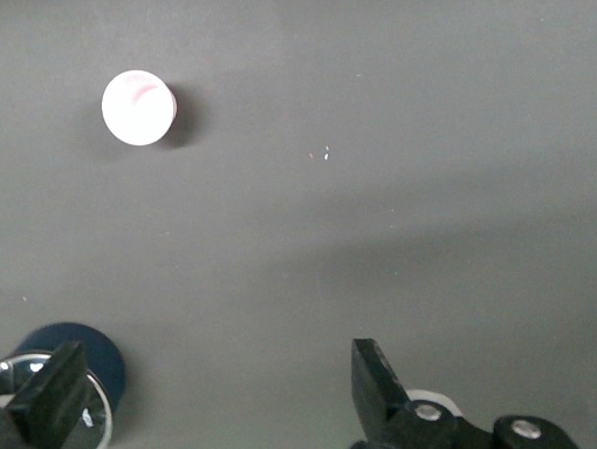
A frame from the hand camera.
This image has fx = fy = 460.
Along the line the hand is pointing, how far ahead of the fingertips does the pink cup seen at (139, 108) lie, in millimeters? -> 338
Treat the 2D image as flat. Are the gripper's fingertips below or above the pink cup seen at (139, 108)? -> below
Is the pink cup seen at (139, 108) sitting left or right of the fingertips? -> left
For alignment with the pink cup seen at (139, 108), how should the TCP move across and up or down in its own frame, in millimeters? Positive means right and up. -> (-109, 130)
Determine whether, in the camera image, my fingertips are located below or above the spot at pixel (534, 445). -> above
